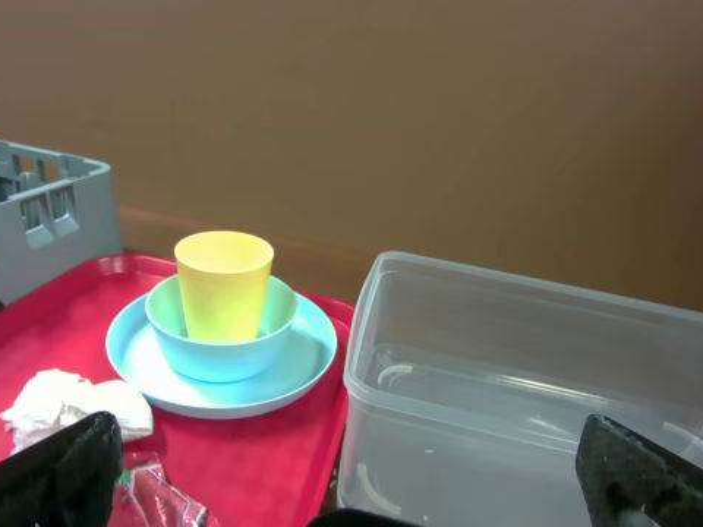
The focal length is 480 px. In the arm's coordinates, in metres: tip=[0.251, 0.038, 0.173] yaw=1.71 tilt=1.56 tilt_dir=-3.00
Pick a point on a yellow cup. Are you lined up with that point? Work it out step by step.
Yellow cup: pixel (223, 256)
Spot straight below the gripper: below the picture
Offset right in the picture ≈ -0.089 m
Offset up in the picture ≈ 0.272 m
Picture right, in the arm's axes = (cos(yaw), sin(yaw)) = (cos(1.71), sin(1.71)) = (-0.139, 0.990)
Picture up, in the arm's axes = (-sin(yaw), cos(yaw)) = (-0.990, -0.139)
Move = offset right × picture right + offset up × picture up = -0.089 × (-0.139, 0.990) + 0.272 × (-0.990, -0.139) = (-0.257, -0.126) m
New position = tip + move = (0.251, 0.038) + (-0.257, -0.126) = (-0.006, -0.088) m
Distance to move = √((-0.257)² + (-0.126)²) = 0.286 m
Lined up (within 0.02 m)? 0.286 ≥ 0.02, so no
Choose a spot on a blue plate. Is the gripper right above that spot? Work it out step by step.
Blue plate: pixel (248, 397)
Spot straight below the gripper: below the picture
Offset right in the picture ≈ -0.051 m
Offset up in the picture ≈ 0.201 m
Picture right, in the arm's axes = (cos(yaw), sin(yaw)) = (cos(1.71), sin(1.71)) = (-0.139, 0.990)
Picture up, in the arm's axes = (-sin(yaw), cos(yaw)) = (-0.990, -0.139)
Move = offset right × picture right + offset up × picture up = -0.051 × (-0.139, 0.990) + 0.201 × (-0.990, -0.139) = (-0.192, -0.078) m
New position = tip + move = (0.251, 0.038) + (-0.192, -0.078) = (0.059, -0.040) m
Distance to move = √((-0.192)² + (-0.078)²) = 0.207 m
Lined up (within 0.02 m)? 0.207 ≥ 0.02, so no
